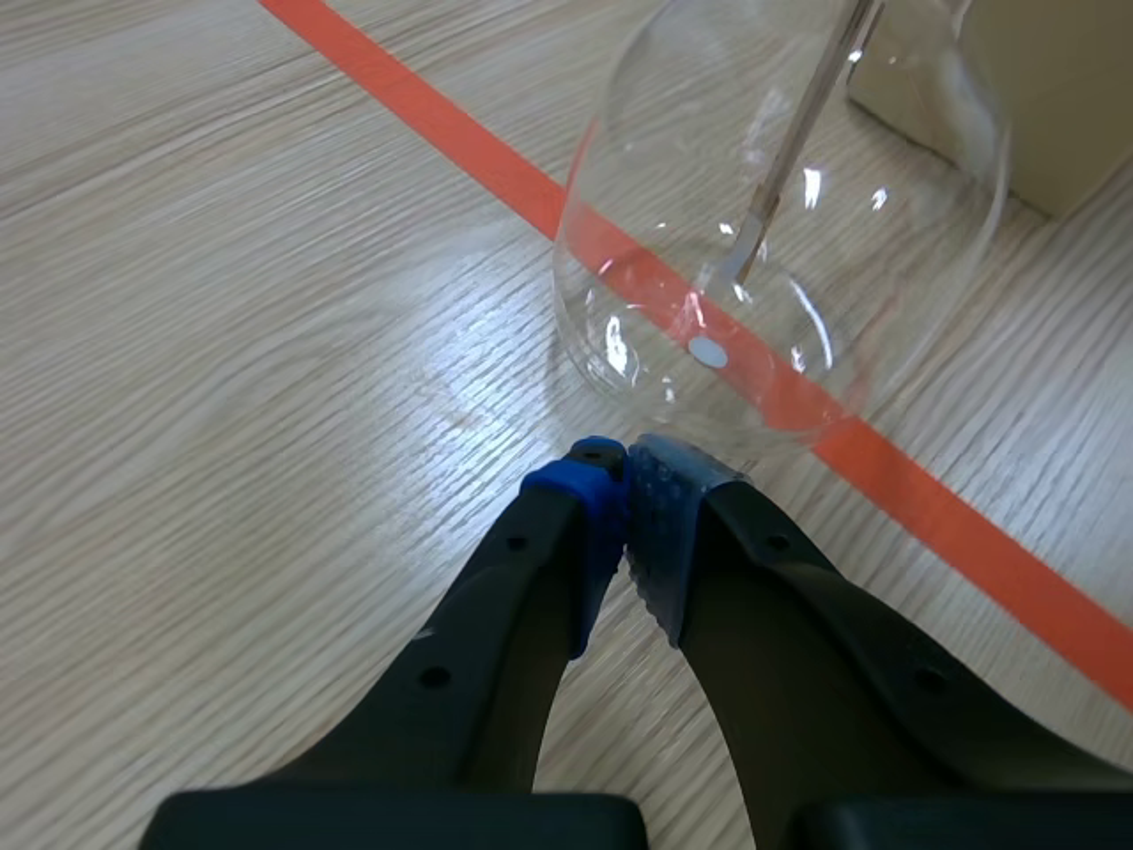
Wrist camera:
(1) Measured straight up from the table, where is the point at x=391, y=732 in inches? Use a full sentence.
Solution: Measured up from the table, the point at x=391, y=732 is at 3.6 in.
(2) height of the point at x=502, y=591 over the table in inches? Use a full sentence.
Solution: Relative to the table, the height of the point at x=502, y=591 is 3.2 in.
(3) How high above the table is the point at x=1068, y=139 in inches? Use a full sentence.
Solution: The point at x=1068, y=139 is 0.9 in above the table.
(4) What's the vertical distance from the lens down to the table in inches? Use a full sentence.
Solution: The lens's height over the table is 6.3 in.
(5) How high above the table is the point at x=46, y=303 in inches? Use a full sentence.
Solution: The point at x=46, y=303 is 0.0 in above the table.
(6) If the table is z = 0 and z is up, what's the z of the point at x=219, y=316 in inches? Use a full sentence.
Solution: Relative to the table, the height of the point at x=219, y=316 is 0.0 in.
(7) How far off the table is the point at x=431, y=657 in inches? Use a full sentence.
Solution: The point at x=431, y=657 is 3.4 in above the table.
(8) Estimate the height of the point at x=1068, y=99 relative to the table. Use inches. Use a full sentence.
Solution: The point at x=1068, y=99 is 1.3 in above the table.
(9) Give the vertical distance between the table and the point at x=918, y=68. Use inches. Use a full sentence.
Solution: The point at x=918, y=68 is 0.8 in above the table.
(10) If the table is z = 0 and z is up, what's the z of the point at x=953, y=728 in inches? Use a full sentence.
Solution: Measured up from the table, the point at x=953, y=728 is at 3.9 in.
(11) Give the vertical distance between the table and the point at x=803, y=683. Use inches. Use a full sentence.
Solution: The point at x=803, y=683 is 3.2 in above the table.
